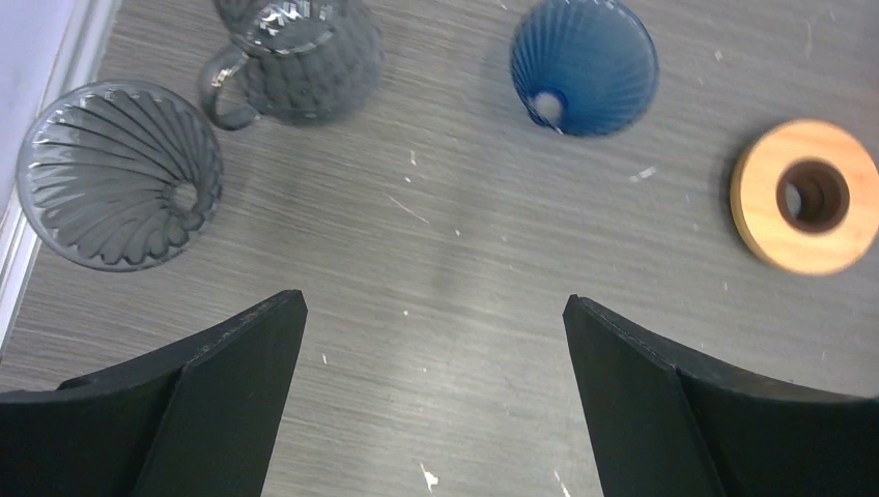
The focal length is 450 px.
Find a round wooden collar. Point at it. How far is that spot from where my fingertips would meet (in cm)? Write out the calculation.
Where the fingertips would meet: at (431, 305), depth ≈ 14.9 cm
Round wooden collar: at (806, 155), depth ≈ 34.8 cm
Ahead = object depth - fingertip depth = 34.8 - 14.9 = 19.9 cm
Right of the fingertips ≈ 29.1 cm
Down from the fingertips ≈ -9.3 cm
Distance = sqrt(ahead^2 + right^2 + down^2) = sqrt(19.9^2 + 29.1^2 + (-9.3)^2) = 36.5 cm
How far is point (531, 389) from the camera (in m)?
0.35
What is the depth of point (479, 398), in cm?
34.4
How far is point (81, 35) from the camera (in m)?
0.34
